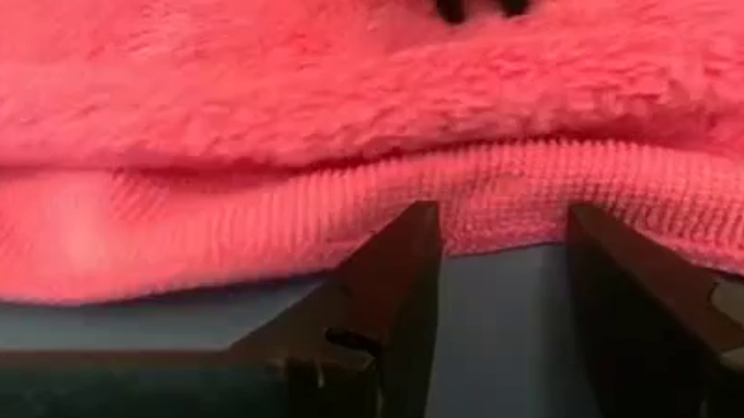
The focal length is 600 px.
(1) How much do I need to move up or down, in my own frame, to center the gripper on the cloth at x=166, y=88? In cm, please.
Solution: up 2.2 cm
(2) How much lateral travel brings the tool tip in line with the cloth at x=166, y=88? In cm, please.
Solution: left 6.4 cm
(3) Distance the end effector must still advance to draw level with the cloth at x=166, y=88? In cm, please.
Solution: 1.7 cm
